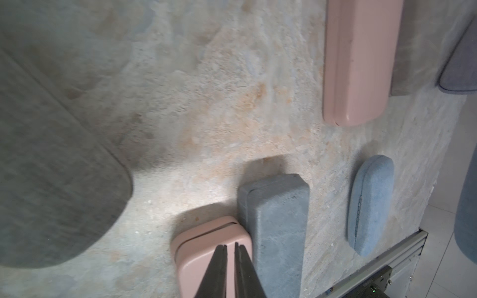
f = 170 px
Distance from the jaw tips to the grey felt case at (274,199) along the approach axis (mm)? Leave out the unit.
49
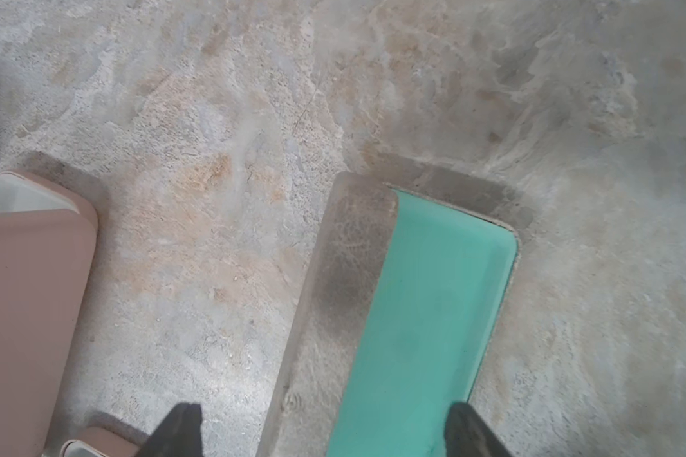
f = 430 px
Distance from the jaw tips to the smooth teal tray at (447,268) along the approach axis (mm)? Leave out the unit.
87
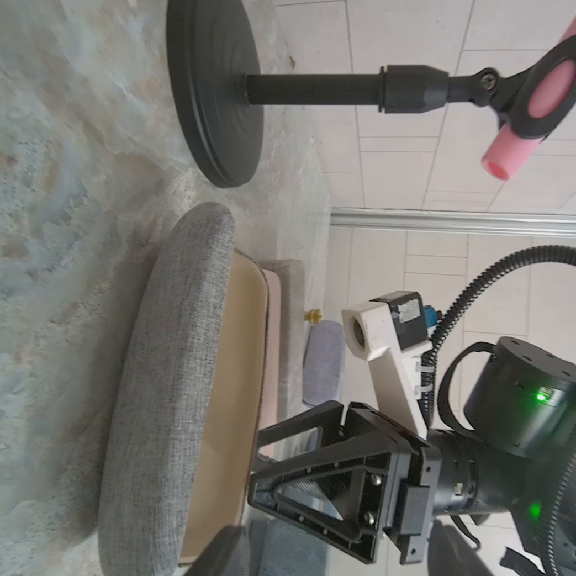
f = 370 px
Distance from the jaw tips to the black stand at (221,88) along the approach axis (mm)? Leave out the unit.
192
